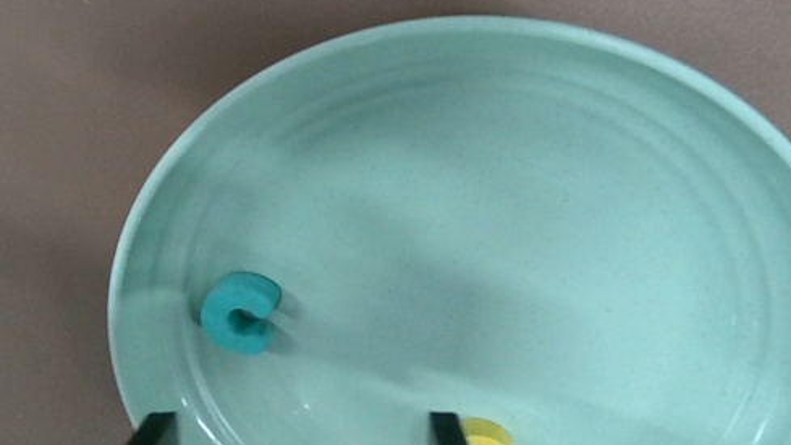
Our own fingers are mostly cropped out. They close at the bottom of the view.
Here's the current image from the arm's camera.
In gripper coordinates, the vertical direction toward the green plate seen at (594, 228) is up.
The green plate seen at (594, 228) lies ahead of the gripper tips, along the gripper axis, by 0.9 cm.
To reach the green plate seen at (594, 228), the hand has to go right.
